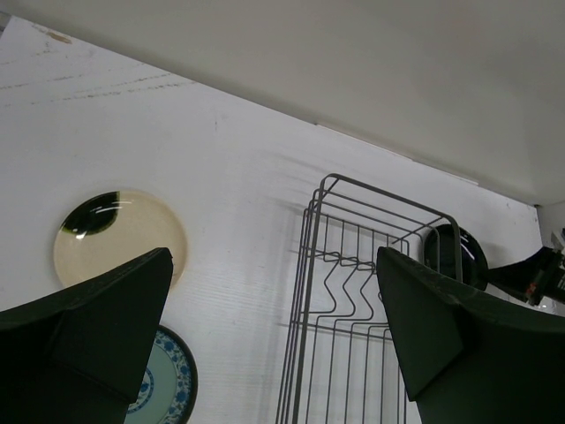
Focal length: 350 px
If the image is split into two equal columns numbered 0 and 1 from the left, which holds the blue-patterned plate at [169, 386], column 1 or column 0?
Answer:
column 0
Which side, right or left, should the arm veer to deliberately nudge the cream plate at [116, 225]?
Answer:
left
